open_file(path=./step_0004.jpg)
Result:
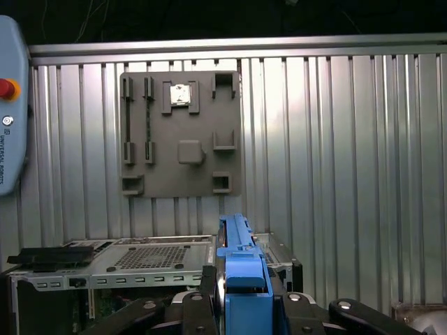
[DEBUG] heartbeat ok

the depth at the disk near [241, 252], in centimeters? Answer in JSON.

{"estimate_cm": 14.3}

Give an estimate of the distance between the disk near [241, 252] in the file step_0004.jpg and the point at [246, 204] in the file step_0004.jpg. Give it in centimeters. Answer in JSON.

{"estimate_cm": 34.5}

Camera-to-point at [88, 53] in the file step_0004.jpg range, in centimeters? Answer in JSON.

{"estimate_cm": 48.0}

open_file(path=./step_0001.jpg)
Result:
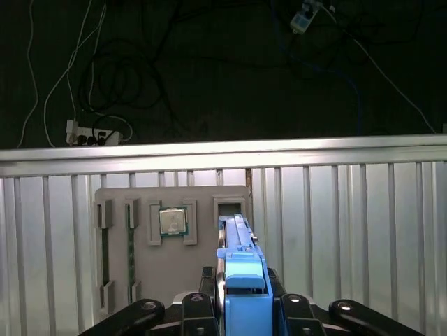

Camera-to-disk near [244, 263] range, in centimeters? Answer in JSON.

{"estimate_cm": 12.7}

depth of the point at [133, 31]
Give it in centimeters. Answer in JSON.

{"estimate_cm": 119.0}

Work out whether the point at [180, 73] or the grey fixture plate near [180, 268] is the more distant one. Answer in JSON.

{"estimate": "point at [180, 73]"}

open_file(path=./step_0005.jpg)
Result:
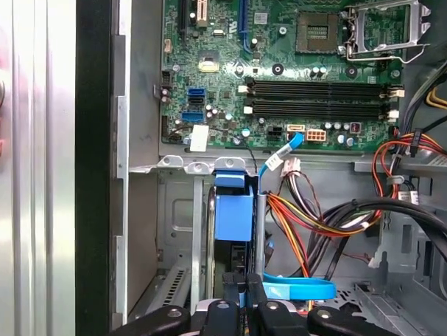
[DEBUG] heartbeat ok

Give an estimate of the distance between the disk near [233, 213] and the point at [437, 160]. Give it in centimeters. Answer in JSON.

{"estimate_cm": 20.2}

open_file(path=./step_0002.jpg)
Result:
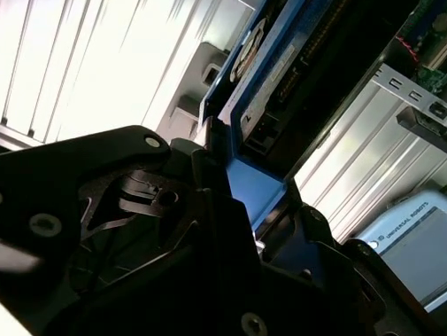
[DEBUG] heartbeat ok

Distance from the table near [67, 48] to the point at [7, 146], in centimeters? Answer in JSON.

{"estimate_cm": 18.6}

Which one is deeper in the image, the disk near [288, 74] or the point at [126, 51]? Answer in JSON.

{"estimate": "point at [126, 51]"}

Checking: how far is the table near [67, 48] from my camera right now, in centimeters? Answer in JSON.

{"estimate_cm": 44.9}

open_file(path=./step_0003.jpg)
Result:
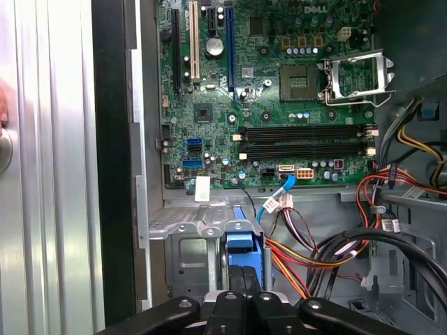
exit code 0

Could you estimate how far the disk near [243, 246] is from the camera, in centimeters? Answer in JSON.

{"estimate_cm": 17.2}

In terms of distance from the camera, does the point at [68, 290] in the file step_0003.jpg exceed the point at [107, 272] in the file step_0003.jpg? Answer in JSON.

{"estimate": true}

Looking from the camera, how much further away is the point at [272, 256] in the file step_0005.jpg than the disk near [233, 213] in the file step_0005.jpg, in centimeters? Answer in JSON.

{"estimate_cm": 15.5}

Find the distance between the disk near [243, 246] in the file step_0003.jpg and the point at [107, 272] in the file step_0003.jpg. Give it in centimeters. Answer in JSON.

{"estimate_cm": 8.3}

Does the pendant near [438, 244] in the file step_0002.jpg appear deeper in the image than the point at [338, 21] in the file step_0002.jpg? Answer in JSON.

{"estimate": true}

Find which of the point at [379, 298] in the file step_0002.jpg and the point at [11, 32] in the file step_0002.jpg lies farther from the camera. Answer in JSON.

{"estimate": "point at [11, 32] in the file step_0002.jpg"}

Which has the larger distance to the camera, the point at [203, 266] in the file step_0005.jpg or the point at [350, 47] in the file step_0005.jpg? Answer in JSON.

{"estimate": "point at [350, 47] in the file step_0005.jpg"}

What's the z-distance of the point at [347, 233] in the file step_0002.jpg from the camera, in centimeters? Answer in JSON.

{"estimate_cm": 59.0}

